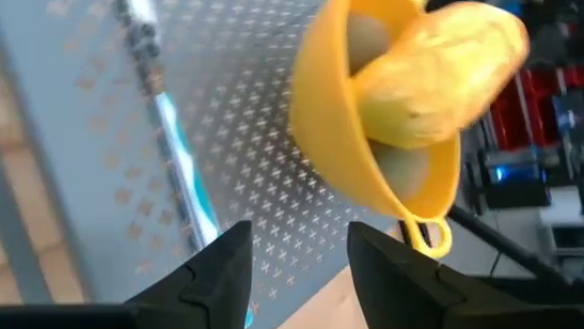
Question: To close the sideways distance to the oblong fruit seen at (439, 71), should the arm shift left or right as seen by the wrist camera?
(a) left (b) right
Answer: (b)

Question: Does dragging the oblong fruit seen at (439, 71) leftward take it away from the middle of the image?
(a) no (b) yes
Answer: (a)

